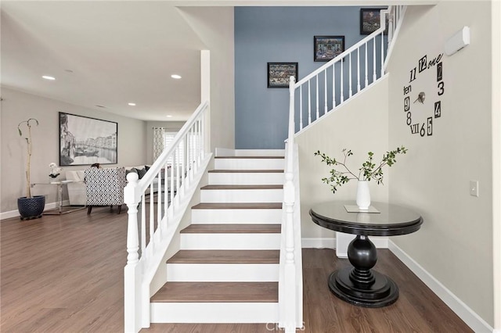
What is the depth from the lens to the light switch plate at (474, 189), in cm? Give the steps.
Opposite edges: (474, 180), (474, 196)
True span parallel to the image plane ≈ 11.3 cm
Span in the image = 196 − 180 = 16 px
Focal length ≈ 250 px
Depth = focal length × true span ÷ span in the image = 250 × 11.3 ÷ 16 = 176.6 cm
